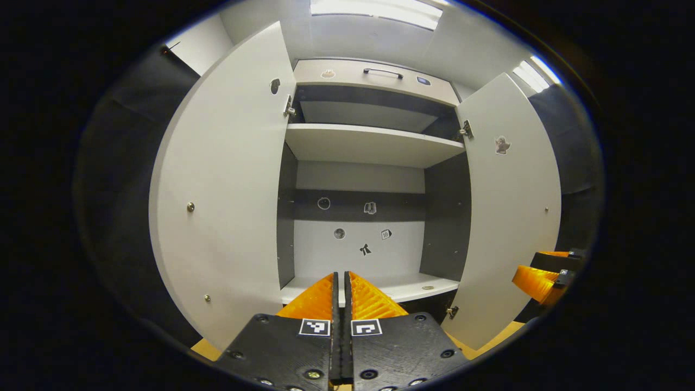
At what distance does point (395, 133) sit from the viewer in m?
0.31

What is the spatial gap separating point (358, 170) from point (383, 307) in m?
0.51

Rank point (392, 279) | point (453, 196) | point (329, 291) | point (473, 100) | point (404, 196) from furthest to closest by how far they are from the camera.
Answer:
point (404, 196), point (392, 279), point (453, 196), point (473, 100), point (329, 291)

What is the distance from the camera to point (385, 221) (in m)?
0.55

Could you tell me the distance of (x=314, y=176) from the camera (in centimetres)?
54.2

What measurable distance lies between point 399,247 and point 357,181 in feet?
0.94

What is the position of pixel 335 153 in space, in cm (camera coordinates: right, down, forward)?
(-3.1, -13.8, 46.0)

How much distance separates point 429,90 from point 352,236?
513 mm

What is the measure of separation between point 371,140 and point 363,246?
1.189ft

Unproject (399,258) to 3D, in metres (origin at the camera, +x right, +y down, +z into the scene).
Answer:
(0.181, 0.233, 0.537)

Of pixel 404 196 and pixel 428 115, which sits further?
pixel 404 196

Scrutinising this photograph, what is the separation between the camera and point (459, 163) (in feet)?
1.20

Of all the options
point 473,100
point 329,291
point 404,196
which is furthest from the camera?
point 404,196

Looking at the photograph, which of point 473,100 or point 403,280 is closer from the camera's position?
point 473,100

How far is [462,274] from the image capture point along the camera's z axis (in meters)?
0.31

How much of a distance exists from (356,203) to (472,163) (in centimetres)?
36.1

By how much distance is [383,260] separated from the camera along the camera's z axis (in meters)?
0.53

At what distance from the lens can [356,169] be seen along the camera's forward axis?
1.824 feet

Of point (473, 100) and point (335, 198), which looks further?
point (335, 198)

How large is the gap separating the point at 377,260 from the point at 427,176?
362 mm

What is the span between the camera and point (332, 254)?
1.719 feet

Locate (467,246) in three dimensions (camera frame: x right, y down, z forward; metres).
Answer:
(0.280, 0.127, 0.319)

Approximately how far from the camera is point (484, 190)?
27.7 centimetres
